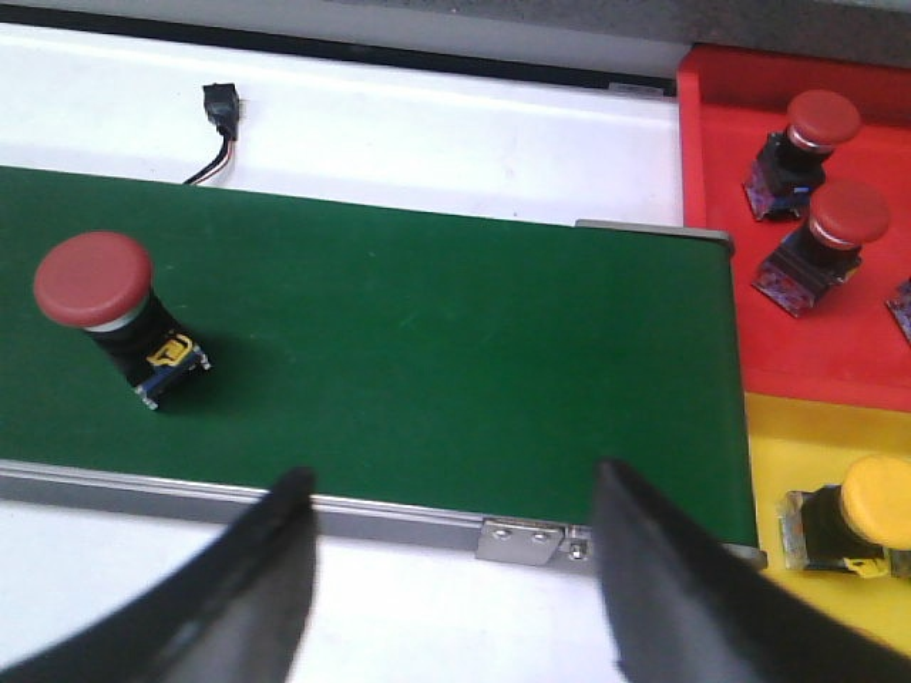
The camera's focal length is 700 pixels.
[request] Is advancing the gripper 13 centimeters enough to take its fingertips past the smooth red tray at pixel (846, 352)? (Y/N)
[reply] N.
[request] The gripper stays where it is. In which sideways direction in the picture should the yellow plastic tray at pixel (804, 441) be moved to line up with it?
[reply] Left.
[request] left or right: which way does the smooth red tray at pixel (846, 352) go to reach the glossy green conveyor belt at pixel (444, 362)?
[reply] Left.
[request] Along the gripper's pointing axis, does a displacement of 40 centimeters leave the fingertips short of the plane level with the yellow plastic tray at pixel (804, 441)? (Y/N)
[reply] N.
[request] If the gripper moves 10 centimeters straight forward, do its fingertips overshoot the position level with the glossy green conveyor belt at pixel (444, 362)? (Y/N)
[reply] N.
